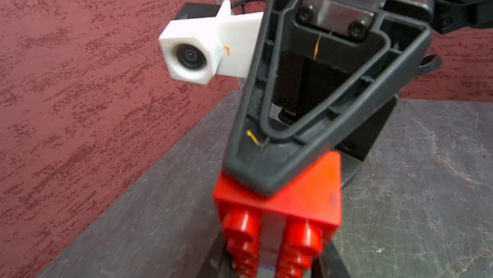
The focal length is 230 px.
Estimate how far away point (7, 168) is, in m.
0.37
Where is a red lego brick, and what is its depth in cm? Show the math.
Position in the image: (280, 230)
Edge pixels: (224, 235), (341, 214)
Apparent size = sqrt((341 - 224)^2 + (235 - 214)^2) = 119 px
Actual size ≈ 3.0 cm
Depth = focal length * actual size / apparent size = 230 * 3.0 / 119 = 5.8 cm
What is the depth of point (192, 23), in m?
0.14
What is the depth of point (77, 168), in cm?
45.0
